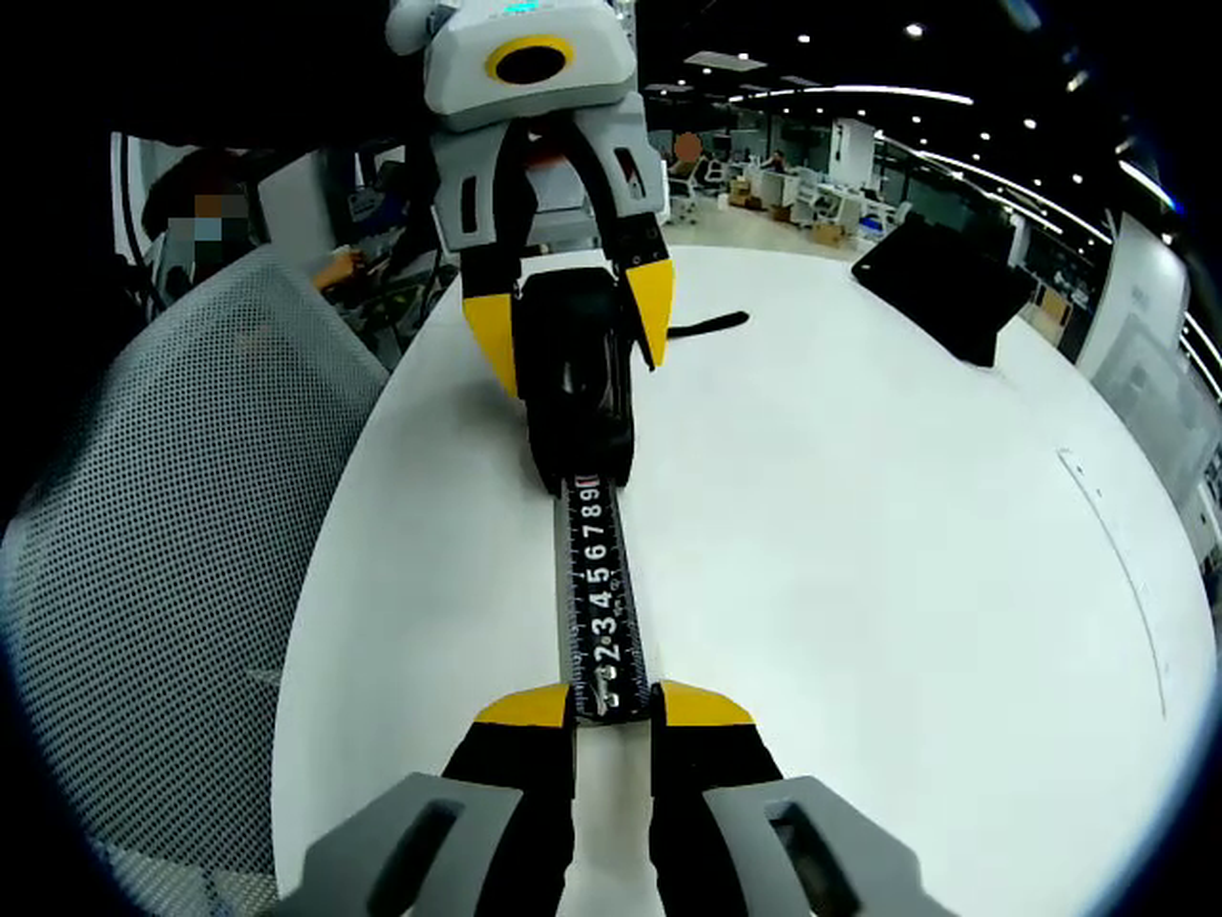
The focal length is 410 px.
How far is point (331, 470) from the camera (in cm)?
23.3
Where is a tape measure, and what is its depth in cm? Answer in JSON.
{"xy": [608, 679], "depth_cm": 11.4}
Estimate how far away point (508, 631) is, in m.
0.140
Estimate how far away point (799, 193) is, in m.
3.167
